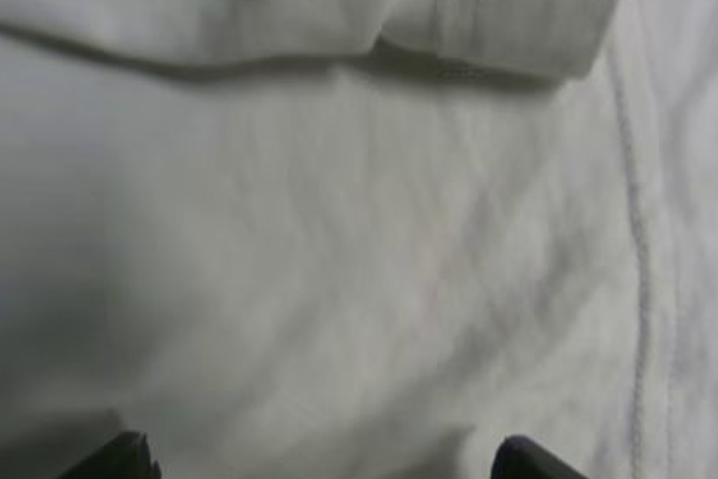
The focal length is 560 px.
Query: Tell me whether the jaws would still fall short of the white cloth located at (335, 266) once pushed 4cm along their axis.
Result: No
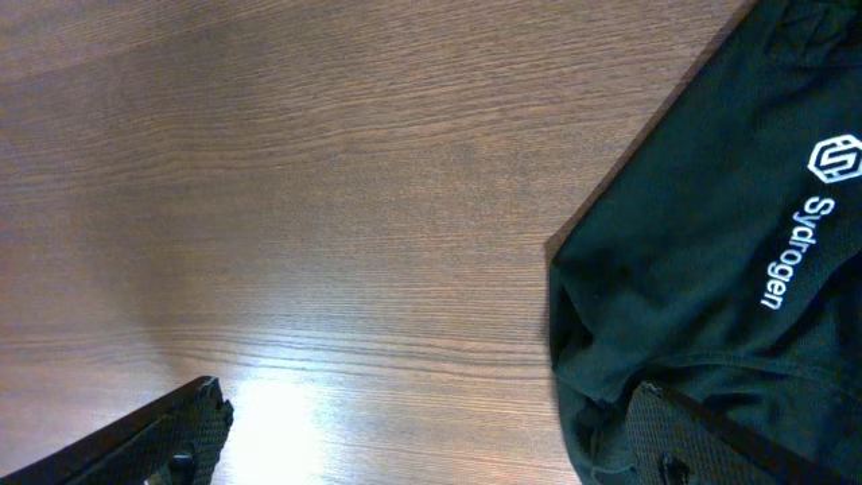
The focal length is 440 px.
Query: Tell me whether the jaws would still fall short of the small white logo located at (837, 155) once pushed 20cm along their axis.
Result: No
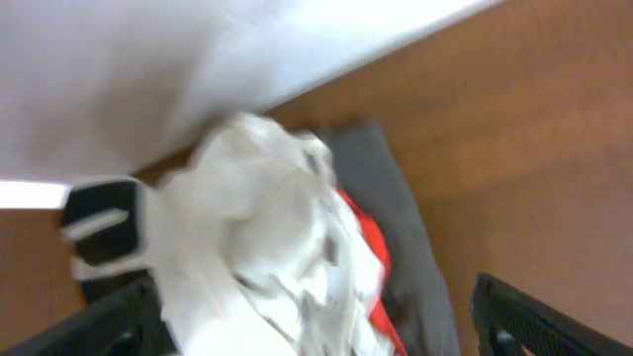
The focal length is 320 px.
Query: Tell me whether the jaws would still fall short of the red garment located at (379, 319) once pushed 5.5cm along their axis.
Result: Yes
